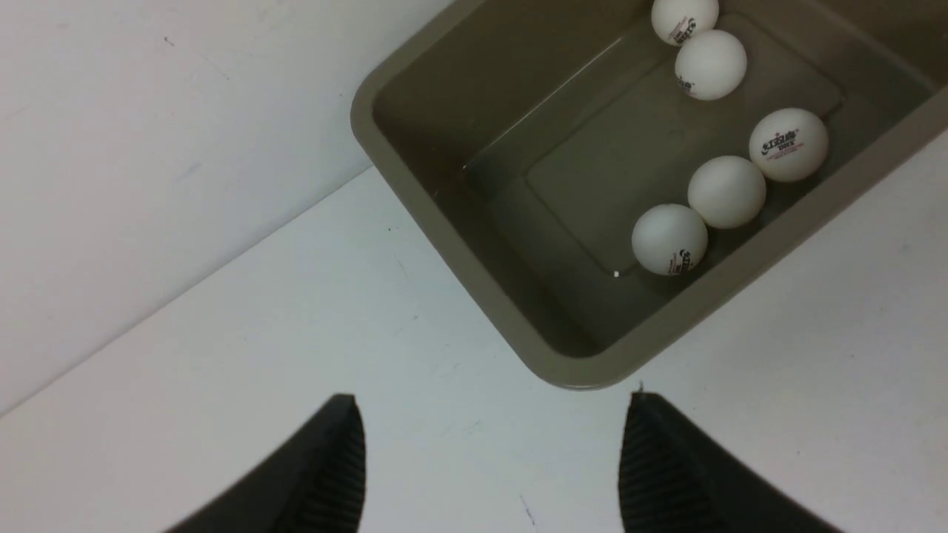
For a 0.7 inches opening, is the white table tennis ball at pixel (669, 234) narrow enough? Return a boolean.
Answer: False
Out of the white table tennis ball at pixel (669, 234) and the taupe-brown bin at pixel (531, 128), which is closer in?
Answer: The white table tennis ball.
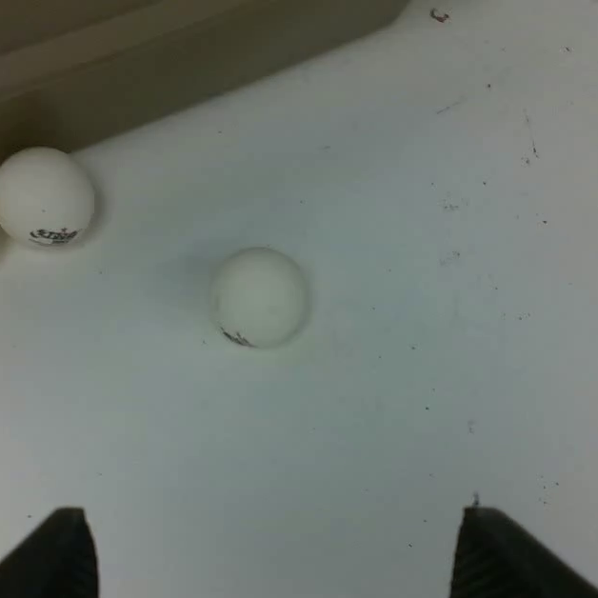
Out of the taupe-brown bin at pixel (28, 72) and the white table tennis ball at pixel (260, 291), which is closer in?
Answer: The taupe-brown bin.
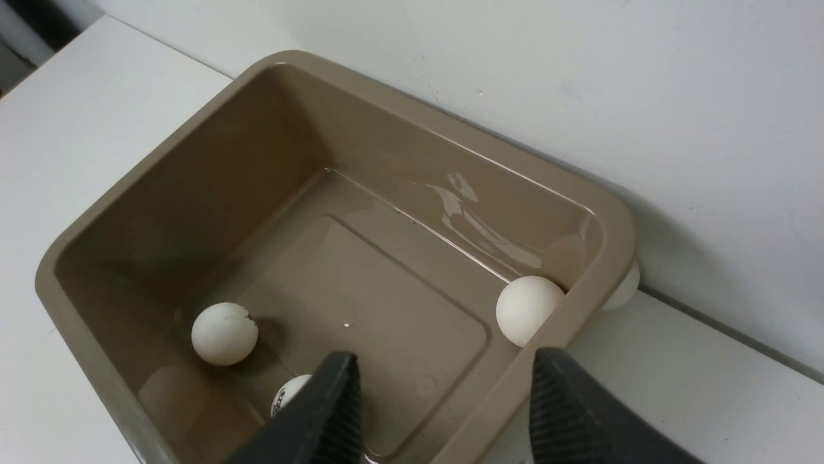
Out of the white table tennis ball at pixel (224, 329) and the taupe-brown bin at pixel (327, 208), which is closer in?
Answer: The white table tennis ball.
